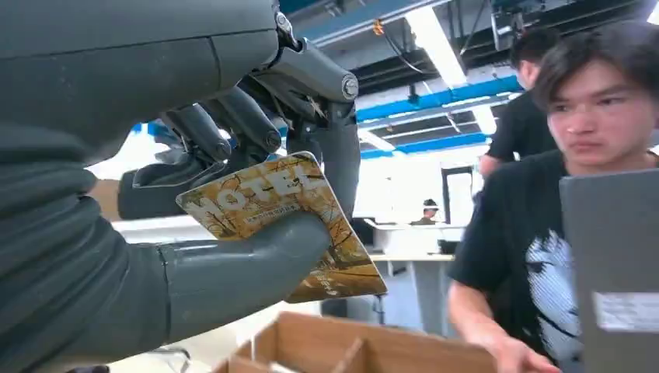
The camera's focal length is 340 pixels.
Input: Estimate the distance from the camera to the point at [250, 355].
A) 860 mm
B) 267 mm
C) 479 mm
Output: B) 267 mm
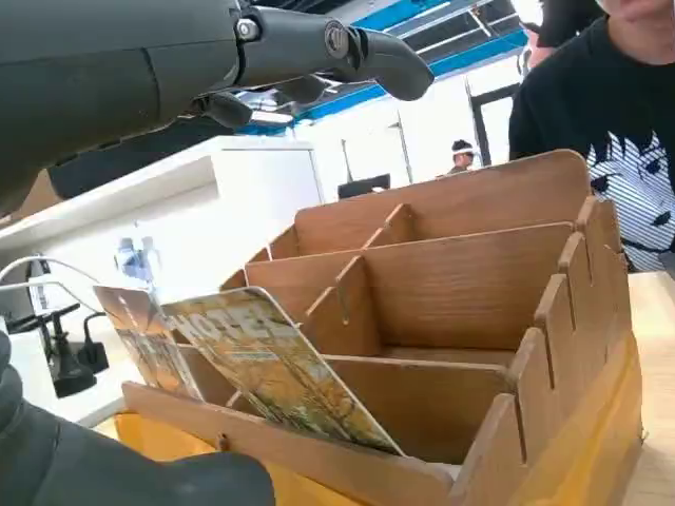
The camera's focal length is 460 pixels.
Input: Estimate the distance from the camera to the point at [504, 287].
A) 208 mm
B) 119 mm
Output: A) 208 mm
